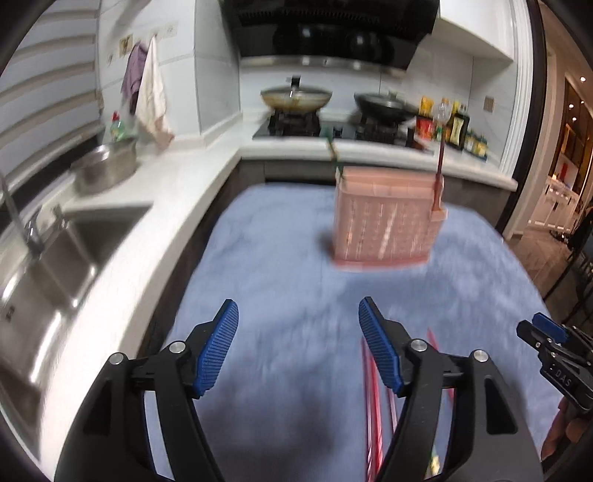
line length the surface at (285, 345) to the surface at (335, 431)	4.9 inches
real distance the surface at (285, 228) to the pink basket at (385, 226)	8.1 inches
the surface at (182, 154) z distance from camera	27.4 inches
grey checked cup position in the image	no grey checked cup visible
